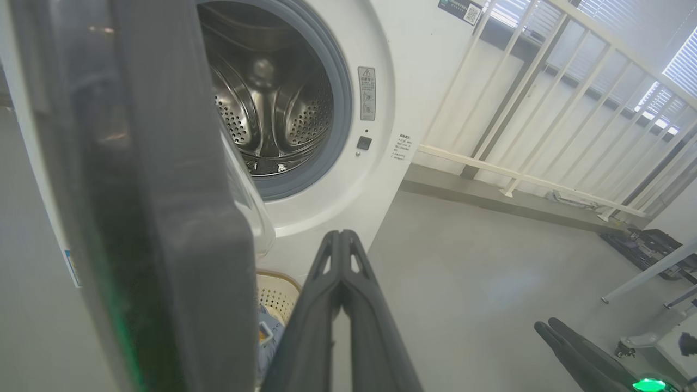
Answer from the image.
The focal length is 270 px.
depth to the white railing at (517,108) = 1.4m
straight-line distance pixel (414,180) to the white railing at (517,108) = 0.7m
depth order pixel (477,292) vs pixel (546,104) - farther = pixel (546,104)
measured distance pixel (355,209) to pixel (616,112) = 1.8m
